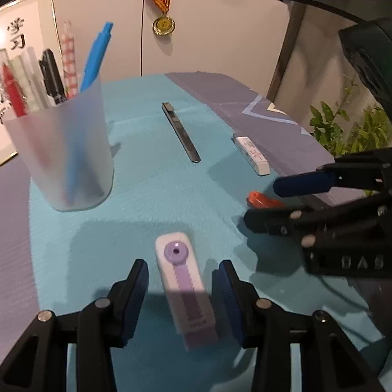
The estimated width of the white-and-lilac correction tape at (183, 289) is 2.3 centimetres.
